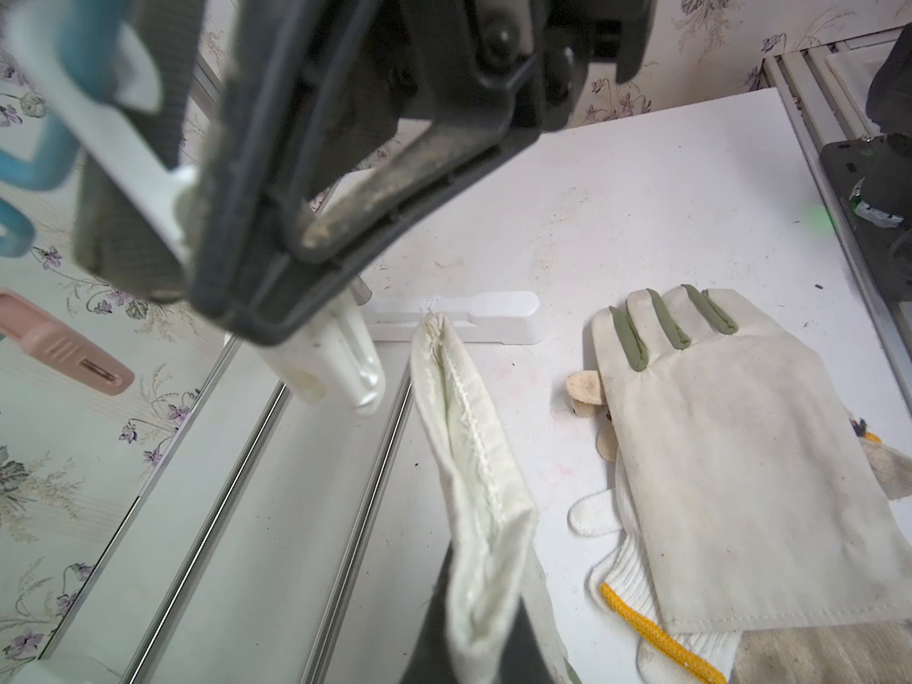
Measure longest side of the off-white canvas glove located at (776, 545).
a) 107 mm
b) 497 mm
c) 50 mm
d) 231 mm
d) 231 mm
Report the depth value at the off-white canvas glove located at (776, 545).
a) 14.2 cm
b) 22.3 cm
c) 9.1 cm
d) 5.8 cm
b) 22.3 cm
